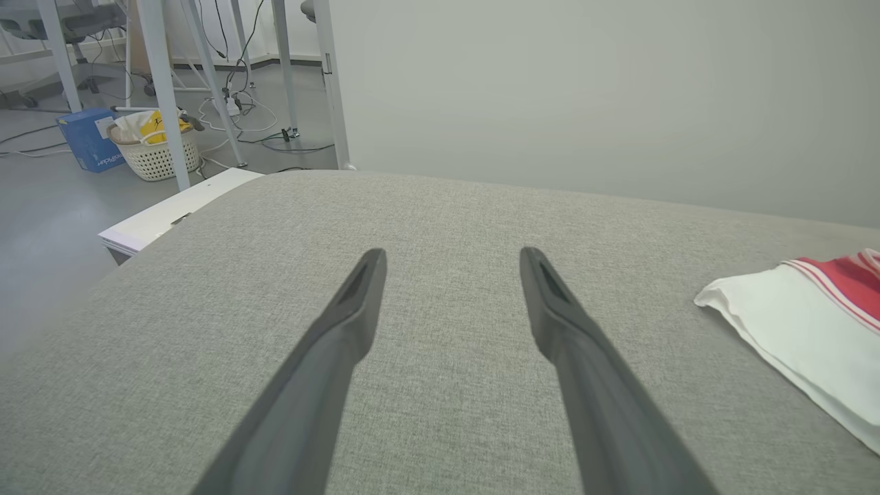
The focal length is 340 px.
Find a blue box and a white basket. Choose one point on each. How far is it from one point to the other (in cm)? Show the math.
Blue box: at (86, 138), depth ≈ 114.1 cm
White basket: at (155, 151), depth ≈ 111.9 cm
Difference in the image plane ≈ 29.6 cm
Depth difference = 114.1 - 111.9 = 2.2 cm
Straight-line distance = √(difference in the image plane² + depth difference²) = √(29.6² + 2.2²) = 29.7 cm
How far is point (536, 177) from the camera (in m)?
0.639
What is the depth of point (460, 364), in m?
0.202
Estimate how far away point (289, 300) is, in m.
0.244
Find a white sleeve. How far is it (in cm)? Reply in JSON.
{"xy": [784, 323], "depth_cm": 22.6}
